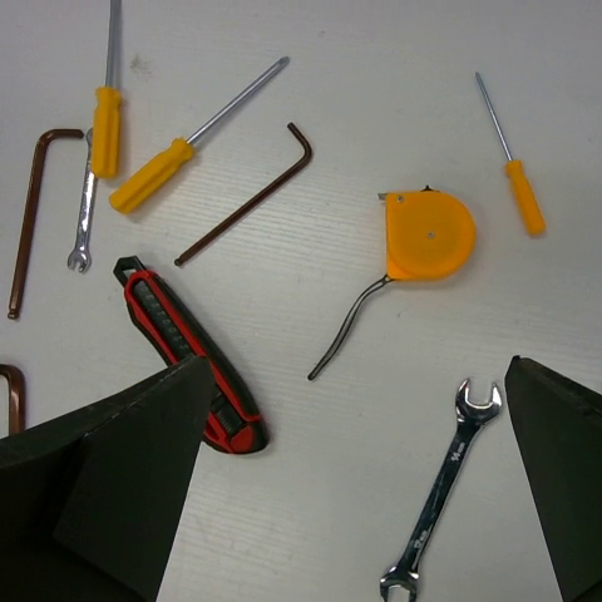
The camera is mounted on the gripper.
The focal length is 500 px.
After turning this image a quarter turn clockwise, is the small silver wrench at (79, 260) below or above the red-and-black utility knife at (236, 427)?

above

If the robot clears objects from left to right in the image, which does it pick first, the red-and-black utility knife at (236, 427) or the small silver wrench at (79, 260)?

the small silver wrench

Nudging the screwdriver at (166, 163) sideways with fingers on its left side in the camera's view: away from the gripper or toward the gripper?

toward the gripper

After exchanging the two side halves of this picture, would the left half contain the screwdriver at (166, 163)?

no

